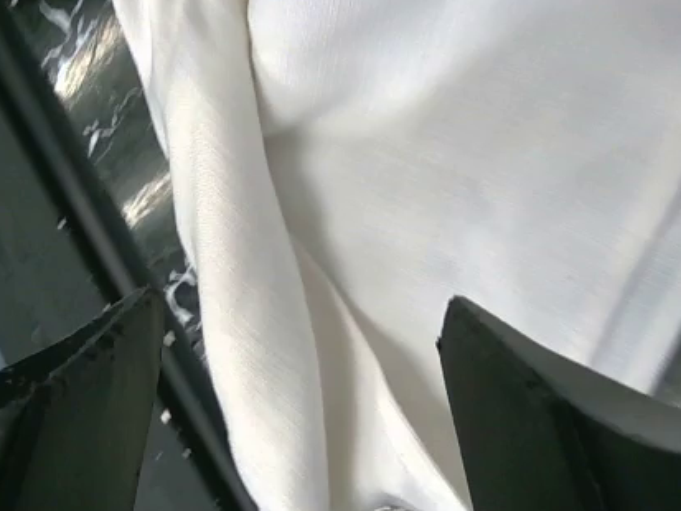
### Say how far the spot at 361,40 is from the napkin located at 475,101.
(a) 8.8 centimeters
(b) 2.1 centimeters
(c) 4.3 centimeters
c

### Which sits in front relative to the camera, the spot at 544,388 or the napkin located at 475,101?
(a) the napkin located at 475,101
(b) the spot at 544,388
b

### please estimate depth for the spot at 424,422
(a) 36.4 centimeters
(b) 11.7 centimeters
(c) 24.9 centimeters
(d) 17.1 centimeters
c

